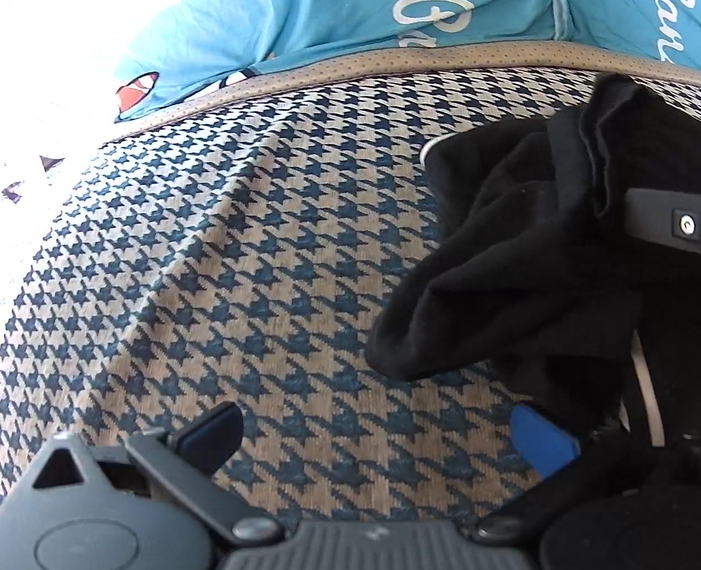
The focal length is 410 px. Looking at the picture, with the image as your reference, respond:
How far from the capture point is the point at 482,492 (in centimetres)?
14.2

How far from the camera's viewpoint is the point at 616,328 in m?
0.130

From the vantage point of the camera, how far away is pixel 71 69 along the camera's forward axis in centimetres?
32.5

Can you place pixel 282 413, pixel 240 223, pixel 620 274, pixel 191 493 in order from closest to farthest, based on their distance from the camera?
1. pixel 191 493
2. pixel 620 274
3. pixel 282 413
4. pixel 240 223

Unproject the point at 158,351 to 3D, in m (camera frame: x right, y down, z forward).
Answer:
(-0.105, 0.035, 0.206)

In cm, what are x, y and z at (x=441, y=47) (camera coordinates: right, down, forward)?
(8.3, -22.8, 34.0)

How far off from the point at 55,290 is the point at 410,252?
25.2cm

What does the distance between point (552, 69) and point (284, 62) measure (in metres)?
0.250

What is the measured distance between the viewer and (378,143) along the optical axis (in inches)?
10.75

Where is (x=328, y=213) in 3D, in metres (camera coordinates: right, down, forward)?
(-0.013, -0.042, 0.242)

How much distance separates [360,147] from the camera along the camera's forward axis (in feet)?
0.899

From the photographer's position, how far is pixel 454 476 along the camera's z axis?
148 mm

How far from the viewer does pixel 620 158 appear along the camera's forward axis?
0.445 ft

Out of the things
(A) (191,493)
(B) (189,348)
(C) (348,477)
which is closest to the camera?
(A) (191,493)

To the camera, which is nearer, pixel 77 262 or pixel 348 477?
pixel 348 477

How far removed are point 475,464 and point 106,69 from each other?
46.9 centimetres

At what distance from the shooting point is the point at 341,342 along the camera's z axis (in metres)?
0.193

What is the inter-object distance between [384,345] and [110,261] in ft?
0.667

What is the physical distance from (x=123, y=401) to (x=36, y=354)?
0.098m

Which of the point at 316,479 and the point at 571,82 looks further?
the point at 571,82

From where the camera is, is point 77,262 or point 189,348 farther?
point 77,262

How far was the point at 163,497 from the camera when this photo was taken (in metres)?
0.071

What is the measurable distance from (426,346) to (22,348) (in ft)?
0.885
